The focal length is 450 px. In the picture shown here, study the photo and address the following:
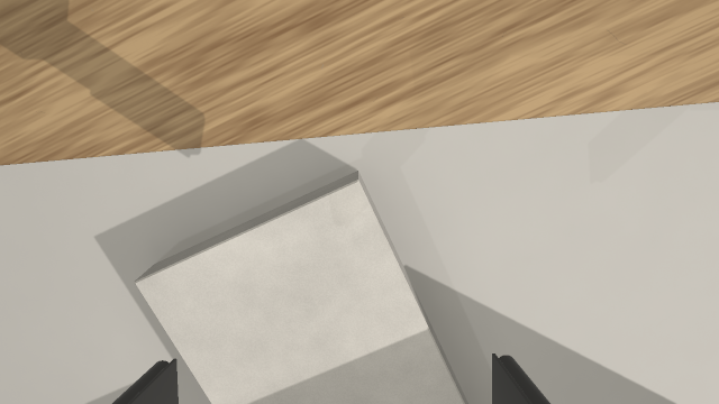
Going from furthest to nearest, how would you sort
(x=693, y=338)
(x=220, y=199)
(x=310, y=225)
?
(x=693, y=338), (x=220, y=199), (x=310, y=225)

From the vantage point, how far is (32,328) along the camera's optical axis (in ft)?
0.822

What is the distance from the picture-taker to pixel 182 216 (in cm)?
23.5

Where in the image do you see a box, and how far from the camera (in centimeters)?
[302,309], 22.1 centimeters

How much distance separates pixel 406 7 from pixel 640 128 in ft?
0.428

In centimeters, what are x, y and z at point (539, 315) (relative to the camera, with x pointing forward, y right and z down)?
(25.0, 9.9, 6.3)

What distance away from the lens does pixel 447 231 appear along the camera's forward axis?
0.237 m

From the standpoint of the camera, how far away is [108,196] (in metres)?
0.232

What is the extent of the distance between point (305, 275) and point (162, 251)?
0.082m

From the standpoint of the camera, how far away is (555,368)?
0.846ft

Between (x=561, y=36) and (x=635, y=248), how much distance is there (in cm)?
11.8

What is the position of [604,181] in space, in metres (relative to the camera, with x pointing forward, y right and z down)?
(0.231, 0.125, -0.011)

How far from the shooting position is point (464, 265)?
242mm

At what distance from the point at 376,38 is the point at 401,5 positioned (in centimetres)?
1.9

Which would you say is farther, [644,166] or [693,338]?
[693,338]

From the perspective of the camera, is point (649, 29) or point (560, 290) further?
point (560, 290)

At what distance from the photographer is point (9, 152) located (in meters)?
0.227

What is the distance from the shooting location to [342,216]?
0.210m
